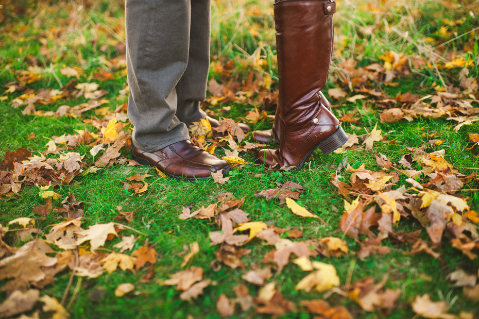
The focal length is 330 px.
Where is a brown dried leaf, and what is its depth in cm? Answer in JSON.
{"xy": [277, 194], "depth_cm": 85.2}
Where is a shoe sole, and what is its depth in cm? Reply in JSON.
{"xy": [171, 175], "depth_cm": 95.8}
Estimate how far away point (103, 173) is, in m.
1.006
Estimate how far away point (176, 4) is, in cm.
81.3
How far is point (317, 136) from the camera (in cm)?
92.3
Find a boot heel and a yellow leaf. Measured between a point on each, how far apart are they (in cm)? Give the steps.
Boot heel: at (333, 141), depth ~ 93.5 cm
Yellow leaf: at (320, 278), depth ~ 64.2 cm
Difference across the image ~ 29.7 cm
Depth difference = 93.5 - 64.2 = 29.3 cm
Straight-line distance = sqrt(difference across the image**2 + depth difference**2) = sqrt(29.7**2 + 29.3**2) = 41.7 cm
